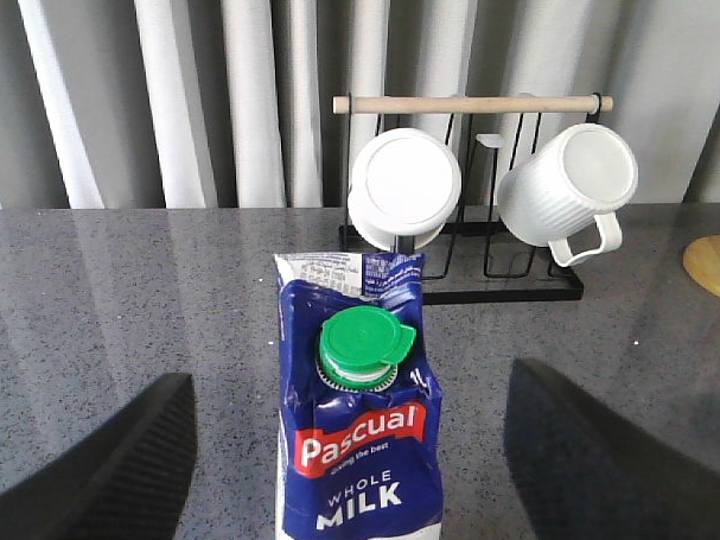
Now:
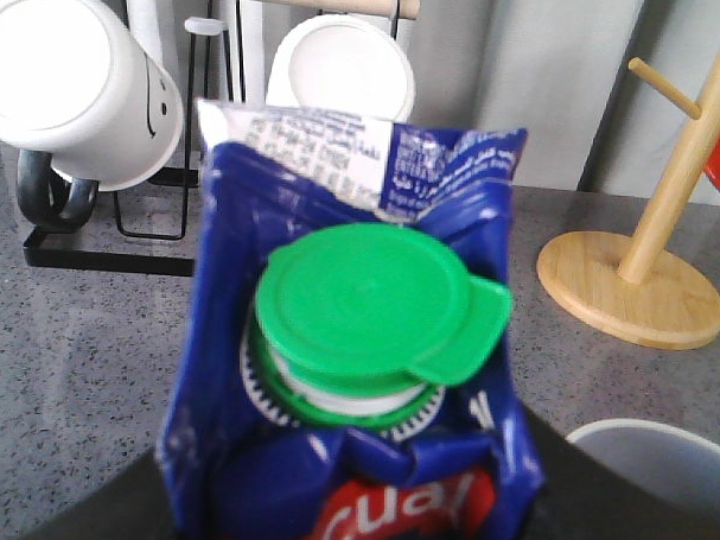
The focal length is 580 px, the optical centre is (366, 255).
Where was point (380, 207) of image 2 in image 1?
moved
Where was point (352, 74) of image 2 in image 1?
[592, 158]
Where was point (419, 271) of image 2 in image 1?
moved
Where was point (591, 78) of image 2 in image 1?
[695, 119]
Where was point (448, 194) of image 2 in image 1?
moved
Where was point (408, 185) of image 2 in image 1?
moved
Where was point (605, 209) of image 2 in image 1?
[711, 215]
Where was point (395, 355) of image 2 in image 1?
moved
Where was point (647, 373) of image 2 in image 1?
out of view
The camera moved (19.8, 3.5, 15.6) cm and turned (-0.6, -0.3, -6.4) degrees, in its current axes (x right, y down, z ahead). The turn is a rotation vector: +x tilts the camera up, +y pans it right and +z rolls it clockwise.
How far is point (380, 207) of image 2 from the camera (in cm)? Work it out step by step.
Same point in image 1: it moved, so can't triangulate
Depth ≈ 9.2 cm
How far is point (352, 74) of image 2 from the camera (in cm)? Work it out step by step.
Same point in image 1: (592, 158)
Lens distortion: small
Without the rotation = (592, 158) rotated by (0.6, 0.3, 6.4) degrees = (606, 178)
Shift in x = 606 - 352 = 254 px
Pixels from centre = 606 - 366 = 240 px
Depth = (focal length * move right - pixels from centre * move ahead) / shift = (580 * 19.8 - 240 * 15.6) / 254 = (11484 - 3744) / 254 = 7740 / 254 = 30.5 cm
